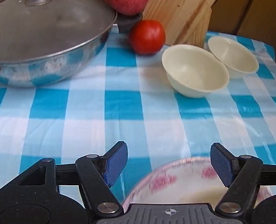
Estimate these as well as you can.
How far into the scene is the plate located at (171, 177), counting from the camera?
Roughly 20 cm from the viewpoint.
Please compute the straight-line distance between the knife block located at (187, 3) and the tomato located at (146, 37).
About 10 cm apart.
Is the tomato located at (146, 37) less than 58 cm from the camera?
yep
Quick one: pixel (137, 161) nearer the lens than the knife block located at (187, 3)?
yep
